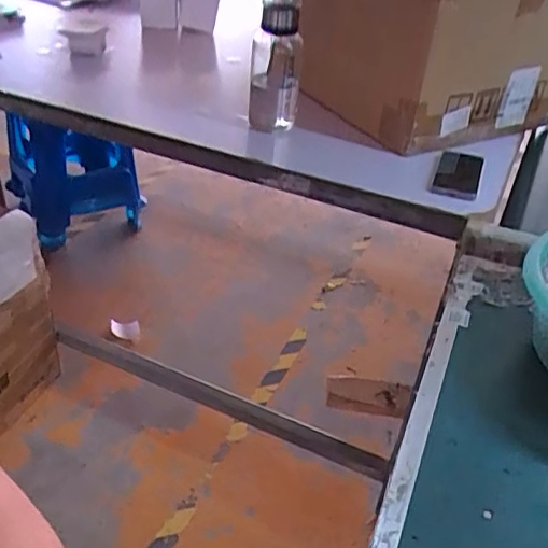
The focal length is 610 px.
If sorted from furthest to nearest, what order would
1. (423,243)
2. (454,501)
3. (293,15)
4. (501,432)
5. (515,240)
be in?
1. (423,243)
2. (293,15)
3. (515,240)
4. (501,432)
5. (454,501)

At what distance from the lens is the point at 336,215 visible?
2.298 metres

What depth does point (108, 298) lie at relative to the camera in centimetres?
204.1

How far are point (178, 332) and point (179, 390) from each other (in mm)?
471

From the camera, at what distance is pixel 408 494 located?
20.30 inches

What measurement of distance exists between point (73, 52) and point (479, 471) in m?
1.283

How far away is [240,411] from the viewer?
4.543ft

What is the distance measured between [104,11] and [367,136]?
3.314ft

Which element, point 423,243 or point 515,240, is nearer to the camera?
point 515,240

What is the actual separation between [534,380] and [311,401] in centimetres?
99.2

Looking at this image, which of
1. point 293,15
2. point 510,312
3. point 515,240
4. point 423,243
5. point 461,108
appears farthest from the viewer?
point 423,243

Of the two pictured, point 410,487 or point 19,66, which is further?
point 19,66

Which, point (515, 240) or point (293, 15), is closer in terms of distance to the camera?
point (515, 240)

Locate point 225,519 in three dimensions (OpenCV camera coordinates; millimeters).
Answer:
(-106, 538, 1309)

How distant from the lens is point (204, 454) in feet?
4.719

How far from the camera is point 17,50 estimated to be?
154.4 cm

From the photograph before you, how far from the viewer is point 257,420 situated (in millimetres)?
1392

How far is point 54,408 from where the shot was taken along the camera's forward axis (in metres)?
1.531

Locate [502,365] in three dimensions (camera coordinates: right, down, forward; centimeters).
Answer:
(25.0, 10.1, 66.5)

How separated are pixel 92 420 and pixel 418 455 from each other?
1.130 metres

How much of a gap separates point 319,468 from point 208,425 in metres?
0.309

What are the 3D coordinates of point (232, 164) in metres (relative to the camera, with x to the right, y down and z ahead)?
(-0.070, -0.182, 1.011)

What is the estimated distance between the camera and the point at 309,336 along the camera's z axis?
1824 millimetres
